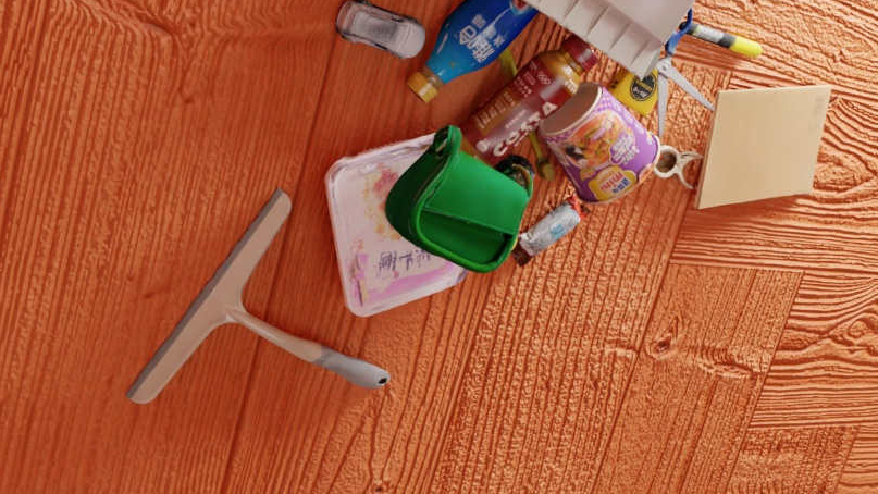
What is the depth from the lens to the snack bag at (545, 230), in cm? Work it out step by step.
Opposite edges: (514, 258), (583, 203)
True size across the line of sight ≈ 10.0 cm
Size in pixels = √((583 - 514)² + (258 - 203)²) = 88 px
Focal length ≈ 1000 px
Distance from the camera = focal length · true size / size in pixels = 1000 · 10.0 / 88 = 113.6 cm
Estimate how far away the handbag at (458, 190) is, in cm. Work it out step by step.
Opposite edges: (404, 171), (511, 252)
True size across the line of sight ≈ 13.0 cm
Size in pixels = √((511 - 404)² + (252 - 171)²) = 134 px
Distance from the camera = focal length · true size / size in pixels = 1000 · 13.0 / 134 = 97.0 cm
